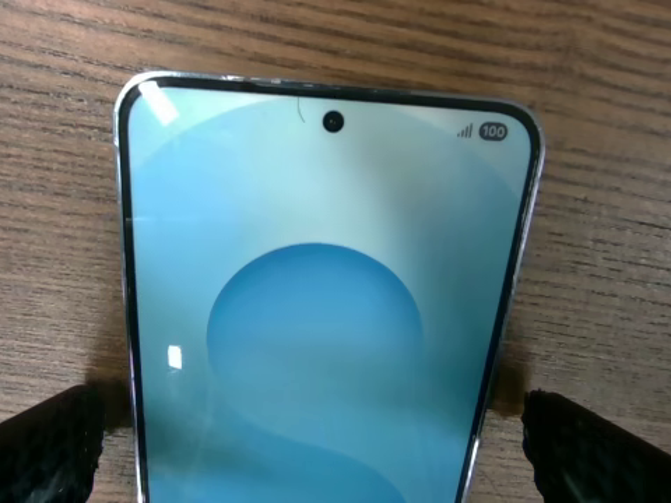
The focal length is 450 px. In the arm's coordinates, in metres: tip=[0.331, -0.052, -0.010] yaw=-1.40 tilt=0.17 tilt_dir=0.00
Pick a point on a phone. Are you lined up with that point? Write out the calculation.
Phone: pixel (322, 280)
Going straight down, the gripper lands at: (318, 410)
Error right in the image ~ 0.001 m
Error up in the image ~ 0.029 m
Image right, in the arm's axes = (cos(yaw), sin(yaw)) = (cos(-1.40), sin(-1.40)) = (0.170, -0.985)
Image up, in the arm's axes = (-sin(yaw), cos(yaw)) = (0.985, 0.170)
Move = error right * image right + error up * image up = 0.001 * (0.170, -0.985) + 0.029 * (0.985, 0.170) = (0.029, 0.004) m
New position = tip + move = (0.331, -0.052) + (0.029, 0.004) = (0.360, -0.048) m
Distance to move = sqrt(0.029**2 + 0.004**2) = 0.029 m
Lined up (within 0.02 m)? 0.029 >= 0.02, so no
